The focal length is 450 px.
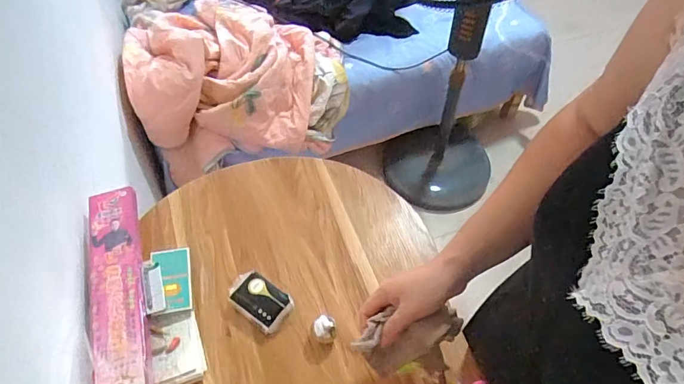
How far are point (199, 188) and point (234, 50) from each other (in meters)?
0.534

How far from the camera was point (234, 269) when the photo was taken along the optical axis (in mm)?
674

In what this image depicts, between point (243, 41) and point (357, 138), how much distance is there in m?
0.524

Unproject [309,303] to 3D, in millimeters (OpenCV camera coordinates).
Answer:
(-46, 159, 635)

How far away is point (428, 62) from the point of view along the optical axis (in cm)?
135.3

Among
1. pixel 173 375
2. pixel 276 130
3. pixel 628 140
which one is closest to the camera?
pixel 628 140

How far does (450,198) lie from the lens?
1.689 m

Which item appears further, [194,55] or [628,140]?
[194,55]

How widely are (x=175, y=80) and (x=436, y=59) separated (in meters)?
0.758

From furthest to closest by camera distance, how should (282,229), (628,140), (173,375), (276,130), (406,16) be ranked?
(406,16)
(276,130)
(282,229)
(173,375)
(628,140)

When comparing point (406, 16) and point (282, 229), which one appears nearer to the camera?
point (282, 229)

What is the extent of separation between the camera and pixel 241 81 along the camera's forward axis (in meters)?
1.106

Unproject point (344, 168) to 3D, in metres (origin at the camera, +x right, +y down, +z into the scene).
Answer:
(0.004, -0.040, 0.761)

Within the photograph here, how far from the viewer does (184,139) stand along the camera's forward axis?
3.830ft

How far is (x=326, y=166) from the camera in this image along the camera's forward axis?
75.5 cm

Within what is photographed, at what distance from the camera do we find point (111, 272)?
601mm

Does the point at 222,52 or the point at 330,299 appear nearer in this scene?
the point at 330,299

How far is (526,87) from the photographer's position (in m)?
1.638

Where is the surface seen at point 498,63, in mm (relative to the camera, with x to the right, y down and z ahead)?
(526, -432, 1495)

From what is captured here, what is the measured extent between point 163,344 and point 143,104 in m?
0.668

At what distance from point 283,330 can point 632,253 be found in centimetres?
47.3

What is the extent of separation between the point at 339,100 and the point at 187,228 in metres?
0.672

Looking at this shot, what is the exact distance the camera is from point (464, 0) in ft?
3.305
